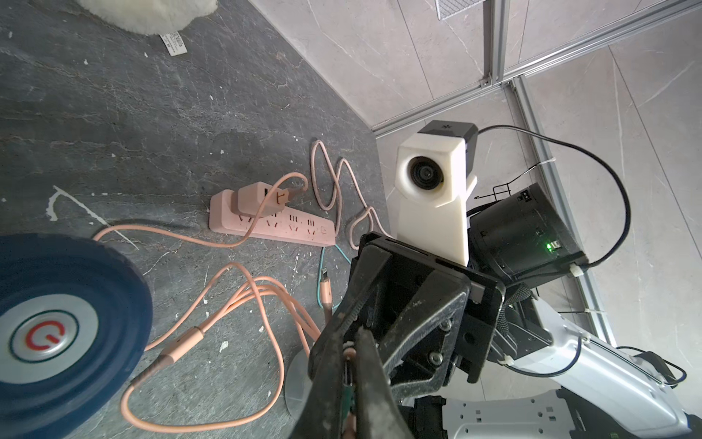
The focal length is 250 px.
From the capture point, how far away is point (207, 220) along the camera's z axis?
280 mm

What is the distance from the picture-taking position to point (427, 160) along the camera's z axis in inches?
5.09

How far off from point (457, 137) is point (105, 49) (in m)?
0.32

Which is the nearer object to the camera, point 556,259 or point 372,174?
point 556,259

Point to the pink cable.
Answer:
[269, 328]

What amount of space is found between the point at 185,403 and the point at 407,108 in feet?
2.90

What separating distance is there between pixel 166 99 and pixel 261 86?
17.2 centimetres

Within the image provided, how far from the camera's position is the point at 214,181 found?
299 millimetres

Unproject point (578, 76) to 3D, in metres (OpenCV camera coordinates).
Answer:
(0.639, -0.349, 0.683)

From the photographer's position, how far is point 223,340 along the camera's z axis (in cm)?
26.8

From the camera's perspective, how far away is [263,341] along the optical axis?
310mm

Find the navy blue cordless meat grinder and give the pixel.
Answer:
(57, 334)

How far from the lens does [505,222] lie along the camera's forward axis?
192 mm

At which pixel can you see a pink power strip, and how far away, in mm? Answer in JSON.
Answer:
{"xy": [289, 228], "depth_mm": 355}

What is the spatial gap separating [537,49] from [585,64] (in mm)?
135

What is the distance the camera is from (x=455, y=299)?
0.13 metres

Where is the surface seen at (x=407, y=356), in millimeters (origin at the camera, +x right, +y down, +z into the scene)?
(33, 79, 141)

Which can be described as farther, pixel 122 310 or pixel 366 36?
pixel 366 36

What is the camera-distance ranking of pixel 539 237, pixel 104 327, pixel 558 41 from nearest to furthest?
pixel 104 327 → pixel 539 237 → pixel 558 41

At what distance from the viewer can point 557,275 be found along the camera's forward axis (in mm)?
193

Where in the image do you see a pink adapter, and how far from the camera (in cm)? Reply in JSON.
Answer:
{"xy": [258, 198], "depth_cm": 25.9}
